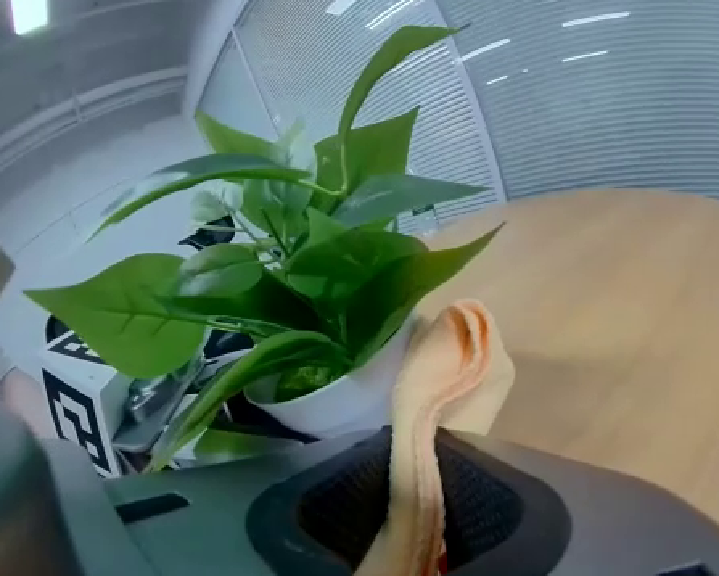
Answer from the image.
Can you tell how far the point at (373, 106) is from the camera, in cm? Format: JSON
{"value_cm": 93.2}

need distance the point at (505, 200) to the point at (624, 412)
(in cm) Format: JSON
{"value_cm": 90.2}

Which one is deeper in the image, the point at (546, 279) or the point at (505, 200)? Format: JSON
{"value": "point at (505, 200)"}

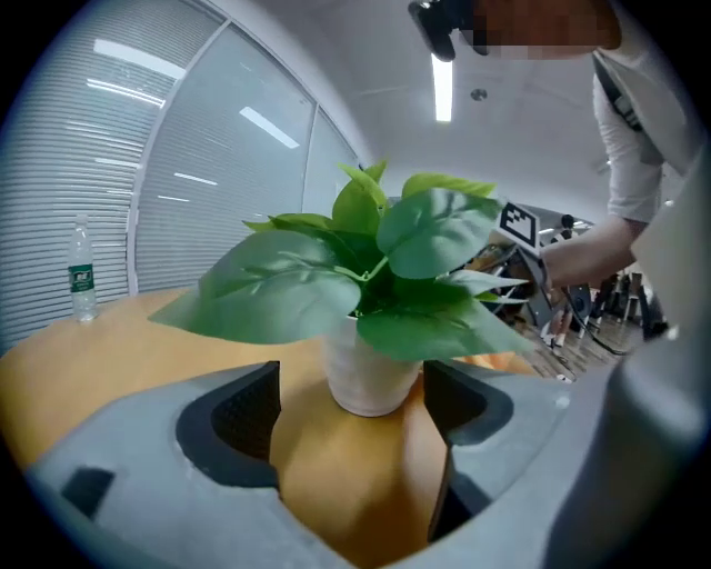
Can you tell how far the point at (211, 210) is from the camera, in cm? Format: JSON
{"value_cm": 65.6}

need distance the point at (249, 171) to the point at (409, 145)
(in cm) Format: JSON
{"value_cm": 331.8}

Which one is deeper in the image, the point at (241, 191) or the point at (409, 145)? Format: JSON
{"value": "point at (409, 145)"}

